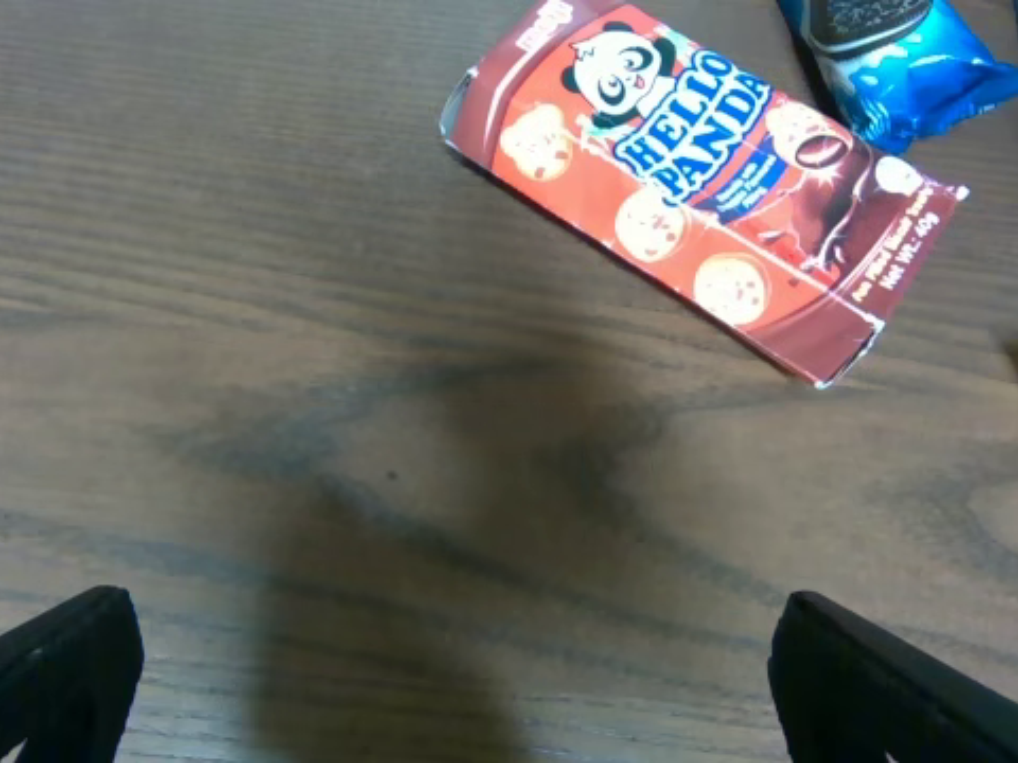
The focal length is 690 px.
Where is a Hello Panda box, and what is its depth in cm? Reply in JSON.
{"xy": [730, 191], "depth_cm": 19.7}
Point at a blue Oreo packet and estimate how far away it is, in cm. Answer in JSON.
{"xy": [915, 75], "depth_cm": 22.3}
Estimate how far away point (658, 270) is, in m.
0.208
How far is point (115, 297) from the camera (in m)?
0.219
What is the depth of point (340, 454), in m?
0.204
